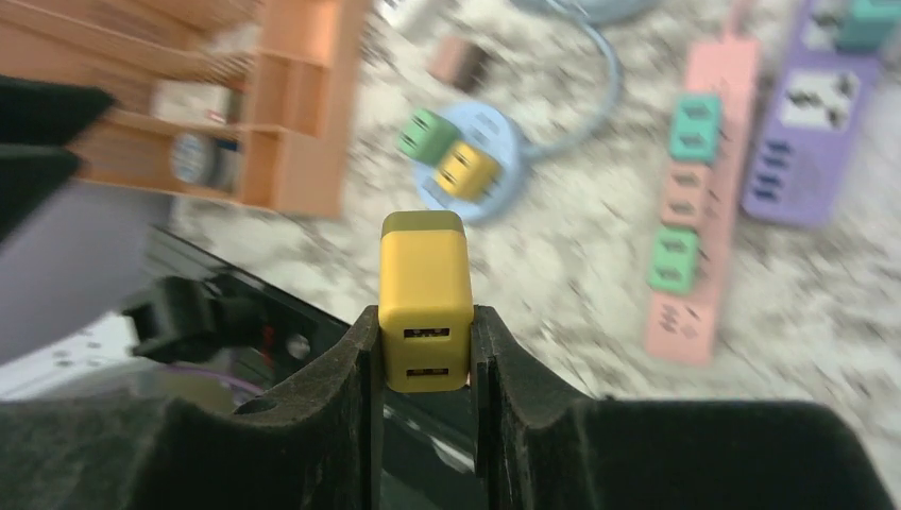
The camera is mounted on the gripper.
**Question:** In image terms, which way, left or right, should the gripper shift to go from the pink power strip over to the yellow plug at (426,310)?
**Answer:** left

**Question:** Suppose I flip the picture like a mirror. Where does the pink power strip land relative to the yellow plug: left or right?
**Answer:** left

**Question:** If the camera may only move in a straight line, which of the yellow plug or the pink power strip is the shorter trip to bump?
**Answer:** the yellow plug

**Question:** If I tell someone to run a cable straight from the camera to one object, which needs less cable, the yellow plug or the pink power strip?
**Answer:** the yellow plug

